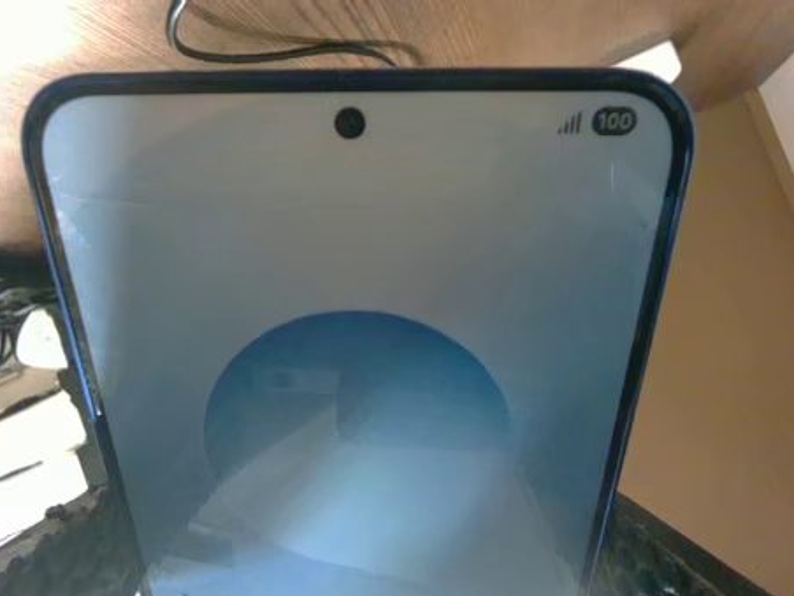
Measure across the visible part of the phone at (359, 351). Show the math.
Real size: about 7.5 cm
Edge pixels: (71, 351), (647, 351)
Size in the image = 647 - 71 = 576 px
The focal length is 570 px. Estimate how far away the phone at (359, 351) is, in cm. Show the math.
Depth = focal length * real size / size in the image = 570 * 7.5 / 576 = 7.4 cm
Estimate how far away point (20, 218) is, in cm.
40.0
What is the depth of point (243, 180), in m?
0.065
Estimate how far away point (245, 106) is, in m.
0.062
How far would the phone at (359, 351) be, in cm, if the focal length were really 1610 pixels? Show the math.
Depth = focal length * real size / size in the image = 1610 * 7.5 / 576 = 21.0 cm
